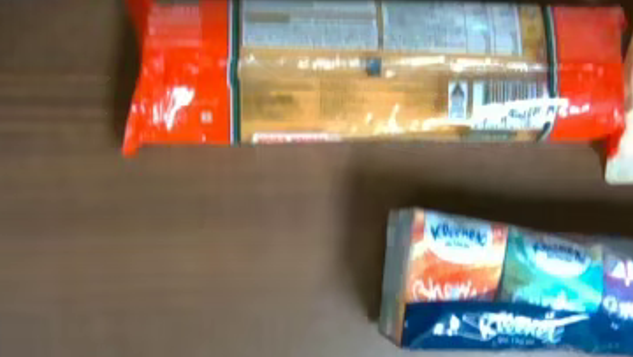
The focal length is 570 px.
Need depth of the orange pasta packet at (375, 67) from the camera. Reply in plain English.
=> Roughly 31.9 cm.
Work out how far the point at (240, 72) is from the camera's viewpoint. Reply in plain English.
=> It's about 30.9 cm away.
The point at (410, 241) and the point at (327, 180): how much farther off is the second one? Reply in plain English.
=> Just about 5.0 cm.
What's the z-distance of the point at (85, 83) from the camera? Reply in plain English.
=> The depth is 33.1 cm.
What is the distance between the camera and the multicoloured tissue pack at (621, 298)? Reply in plain English.
=> The multicoloured tissue pack at (621, 298) sits about 29.7 cm away.
Could you estimate how far the point at (250, 343) is from the camera? Reply in plain English.
=> It's about 33.6 cm away.
